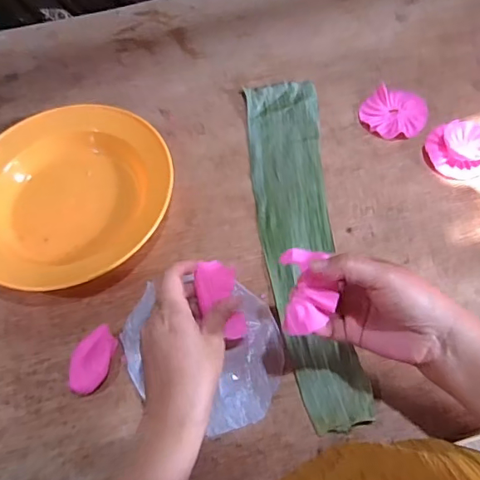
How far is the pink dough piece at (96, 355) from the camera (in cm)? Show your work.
Endpoints: (104, 324), (81, 395)
True size ≈ 6.8 cm
Size in pixels = √((104 - 81)² + (395 - 324)²) = 75 px
Focal length ≈ 490 px
Distance from the camera = focal length · true size / size in pixels = 490 · 6.8 / 75 = 44.4 cm
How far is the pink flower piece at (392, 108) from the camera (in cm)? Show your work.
Endpoints: (357, 112), (428, 112)
True size ≈ 8.2 cm
Size in pixels = 428 - 357 = 71 px
Distance from the camera = focal length · true size / size in pixels = 490 · 8.2 / 71 = 56.6 cm
